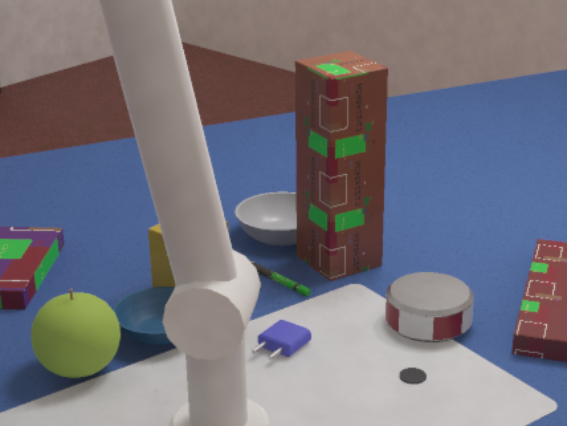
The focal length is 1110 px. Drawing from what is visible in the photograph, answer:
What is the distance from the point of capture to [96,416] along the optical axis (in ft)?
3.128

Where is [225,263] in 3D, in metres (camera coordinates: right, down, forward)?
(-0.042, 0.037, 0.814)

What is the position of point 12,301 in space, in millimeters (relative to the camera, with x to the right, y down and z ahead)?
(-270, 89, 1120)

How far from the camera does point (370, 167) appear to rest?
1.140 meters

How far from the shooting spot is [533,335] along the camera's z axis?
1021mm

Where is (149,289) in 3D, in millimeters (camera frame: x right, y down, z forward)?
(-132, 76, 1102)

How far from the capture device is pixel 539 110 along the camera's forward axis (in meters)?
1.644

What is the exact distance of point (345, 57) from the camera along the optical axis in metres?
1.136

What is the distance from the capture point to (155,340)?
3.396 feet

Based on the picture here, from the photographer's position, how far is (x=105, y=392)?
98.6cm

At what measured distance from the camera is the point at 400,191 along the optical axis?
137.9cm

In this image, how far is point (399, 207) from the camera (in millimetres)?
1336
